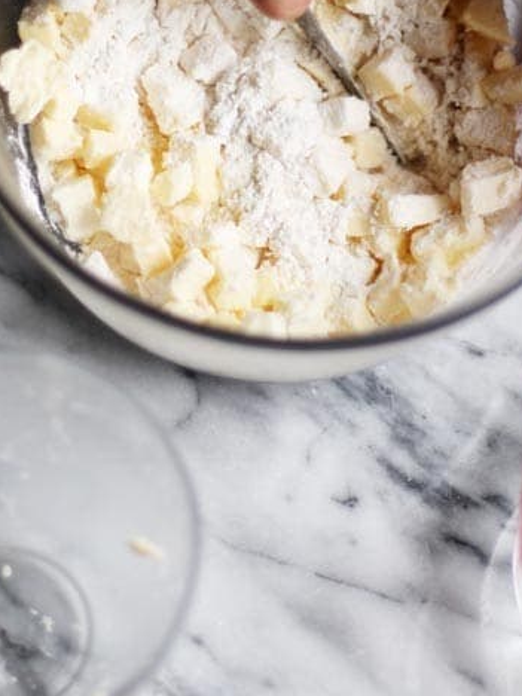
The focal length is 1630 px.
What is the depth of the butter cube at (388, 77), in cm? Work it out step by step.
Edges: (361, 84), (415, 65)
True size ≈ 3.3 cm
Apparent size = √((415 - 361)² + (84 - 65)²) = 57 px
Depth = focal length × true size / apparent size = 1630 × 3.3 / 57 = 94.4 cm
